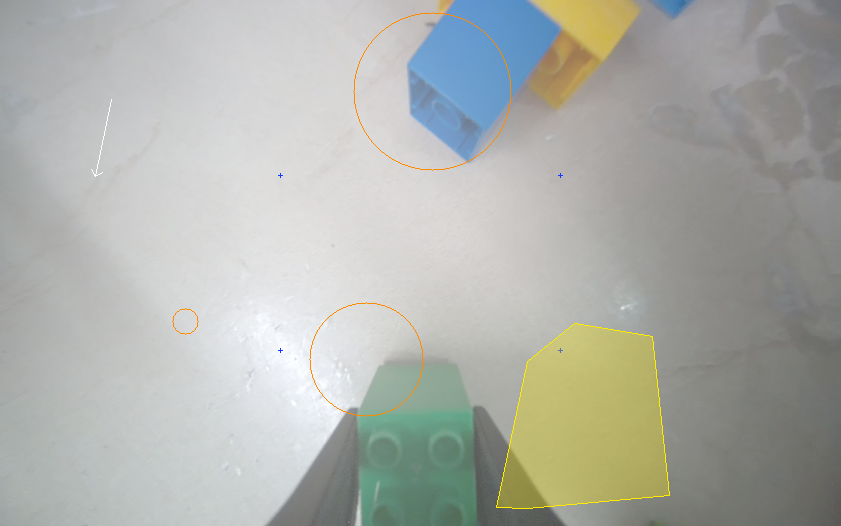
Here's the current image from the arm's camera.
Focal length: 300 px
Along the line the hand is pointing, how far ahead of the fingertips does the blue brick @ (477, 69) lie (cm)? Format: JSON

{"value_cm": 4.7}

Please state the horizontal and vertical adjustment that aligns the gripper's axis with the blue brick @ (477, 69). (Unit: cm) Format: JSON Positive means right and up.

{"right_cm": 1.9, "up_cm": 9.7}

